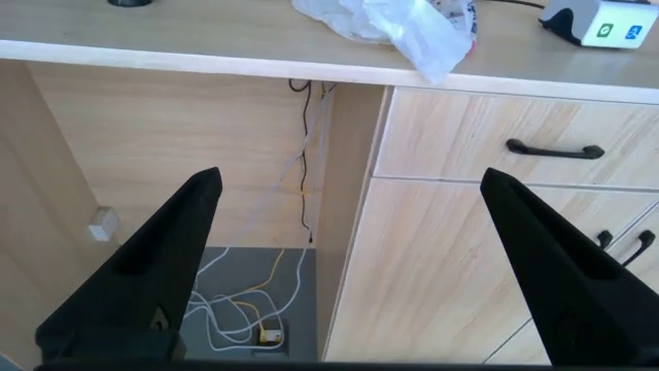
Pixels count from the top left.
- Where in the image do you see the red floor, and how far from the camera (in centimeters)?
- The camera can't see the red floor from here.
- which one closer to camera, the floor or the spot at pixel (170, 121)?
- The spot at pixel (170, 121)
